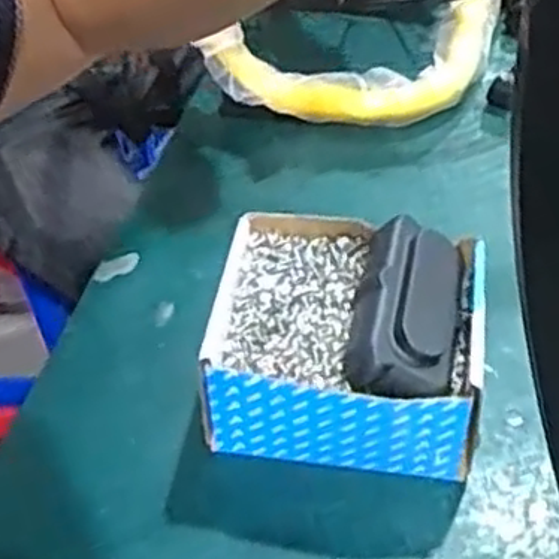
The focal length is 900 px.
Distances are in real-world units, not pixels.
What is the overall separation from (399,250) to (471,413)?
3.54 inches

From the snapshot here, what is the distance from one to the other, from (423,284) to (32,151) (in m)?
0.52

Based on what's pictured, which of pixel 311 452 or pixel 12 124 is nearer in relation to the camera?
pixel 311 452

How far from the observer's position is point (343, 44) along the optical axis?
72.1 cm

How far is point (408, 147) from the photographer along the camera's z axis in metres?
0.64

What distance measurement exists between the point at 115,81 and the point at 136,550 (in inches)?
24.78

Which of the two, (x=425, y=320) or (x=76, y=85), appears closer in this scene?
(x=425, y=320)

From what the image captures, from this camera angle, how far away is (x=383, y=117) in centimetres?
64.1

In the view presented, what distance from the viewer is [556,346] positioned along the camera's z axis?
0.33m

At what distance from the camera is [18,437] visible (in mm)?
485

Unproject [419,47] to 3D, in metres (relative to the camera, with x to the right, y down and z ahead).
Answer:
(0.115, -0.191, 0.729)

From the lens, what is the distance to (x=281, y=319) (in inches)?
18.23

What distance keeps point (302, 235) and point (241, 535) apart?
15.7 centimetres

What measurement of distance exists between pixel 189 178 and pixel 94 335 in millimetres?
149

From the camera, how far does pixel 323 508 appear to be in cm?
44.7

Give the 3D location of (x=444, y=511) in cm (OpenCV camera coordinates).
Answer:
(8.0, 11.3, 44.3)

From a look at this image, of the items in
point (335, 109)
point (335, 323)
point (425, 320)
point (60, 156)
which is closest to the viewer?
point (425, 320)

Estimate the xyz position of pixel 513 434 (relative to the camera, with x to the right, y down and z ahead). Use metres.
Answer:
(0.122, 0.080, 0.470)

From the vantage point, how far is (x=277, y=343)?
45.4 centimetres

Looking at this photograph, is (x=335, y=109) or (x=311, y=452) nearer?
(x=311, y=452)

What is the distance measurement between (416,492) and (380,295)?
10.2 cm

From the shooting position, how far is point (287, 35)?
722 millimetres

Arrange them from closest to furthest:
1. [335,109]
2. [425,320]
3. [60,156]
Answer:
[425,320] < [335,109] < [60,156]
